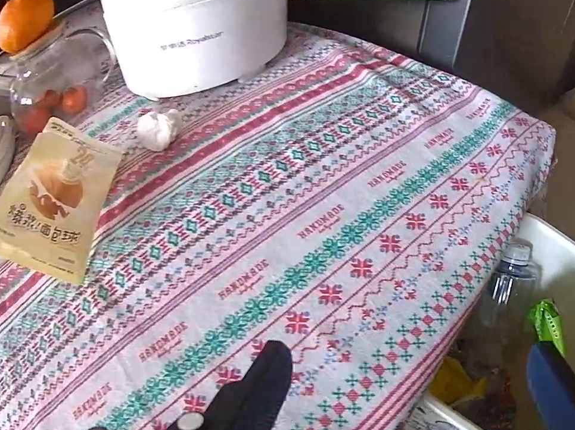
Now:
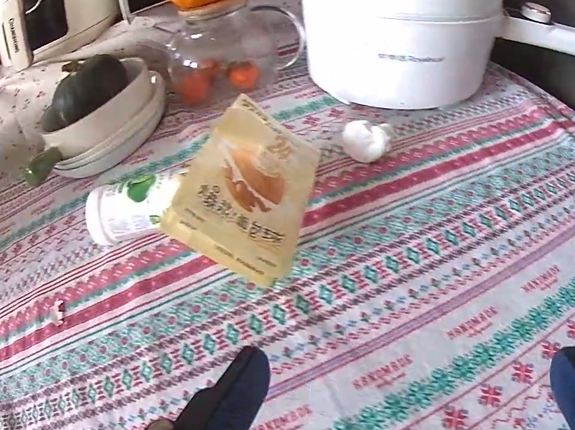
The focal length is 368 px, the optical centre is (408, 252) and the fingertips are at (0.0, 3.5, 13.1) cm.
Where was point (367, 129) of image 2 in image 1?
[154, 119]
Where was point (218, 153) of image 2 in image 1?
[25, 175]
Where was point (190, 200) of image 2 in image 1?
[2, 221]
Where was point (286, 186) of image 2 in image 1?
[84, 190]
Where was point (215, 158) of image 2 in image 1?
[23, 180]
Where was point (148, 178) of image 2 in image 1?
out of view
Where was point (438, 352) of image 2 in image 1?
[210, 315]
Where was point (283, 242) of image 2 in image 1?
[79, 240]
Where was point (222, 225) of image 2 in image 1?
[28, 236]
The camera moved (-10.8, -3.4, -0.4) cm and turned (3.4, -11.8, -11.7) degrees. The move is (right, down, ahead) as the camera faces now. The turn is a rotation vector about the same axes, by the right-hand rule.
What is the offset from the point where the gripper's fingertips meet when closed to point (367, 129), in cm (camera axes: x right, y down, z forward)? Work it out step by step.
Same point in image 1: (154, 119)
Lens distortion: too large to triangulate
Depth ~ 30.5 cm
Right of the camera ~ -3.6 cm
Down from the camera ~ -10.7 cm
Offset = (right, down, depth) - fingertips = (-3.6, -10.7, 30.5) - (0.0, 3.5, 13.1) = (-3.6, -14.2, 17.4) cm
Between the fingers? no
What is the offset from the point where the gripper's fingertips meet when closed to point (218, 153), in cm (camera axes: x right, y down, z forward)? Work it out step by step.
Same point in image 1: (25, 175)
Lens distortion: too large to triangulate
Depth ~ 22.1 cm
Right of the camera ~ -13.1 cm
Down from the camera ~ -6.8 cm
Offset = (right, down, depth) - fingertips = (-13.1, -6.8, 22.1) - (0.0, 3.5, 13.1) = (-13.1, -10.3, 9.0) cm
Between the fingers? no
